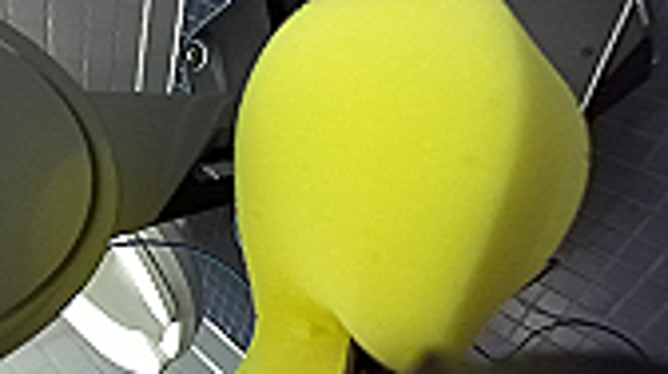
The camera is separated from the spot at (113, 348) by 79.6 centimetres.
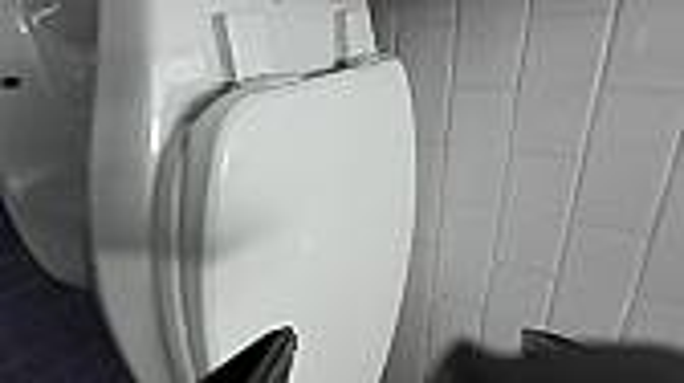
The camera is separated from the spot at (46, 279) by 53.2 centimetres.
